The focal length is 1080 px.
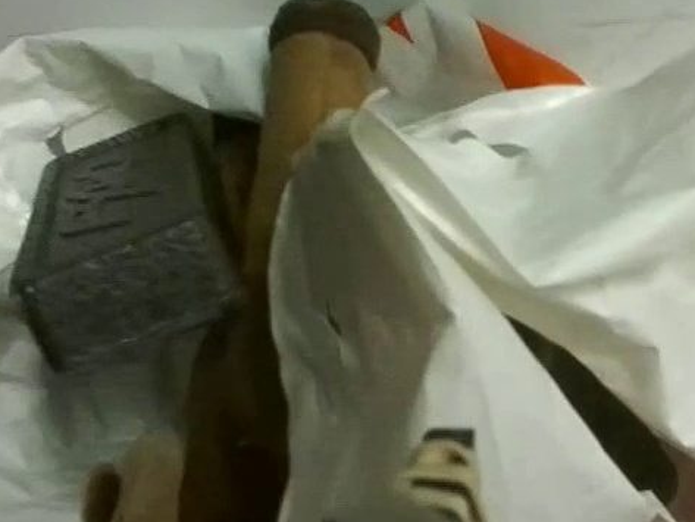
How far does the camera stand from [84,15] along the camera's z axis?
0.420 m

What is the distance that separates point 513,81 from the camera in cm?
32.3

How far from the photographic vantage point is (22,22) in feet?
1.439

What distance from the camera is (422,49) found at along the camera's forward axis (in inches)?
13.58

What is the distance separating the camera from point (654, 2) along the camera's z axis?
301 mm

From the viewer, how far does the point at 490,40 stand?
0.327 meters

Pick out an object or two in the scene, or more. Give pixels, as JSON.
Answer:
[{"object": "dark grey block", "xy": [127, 253]}, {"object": "brown rod", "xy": [301, 103]}]

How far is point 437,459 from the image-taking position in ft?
0.463
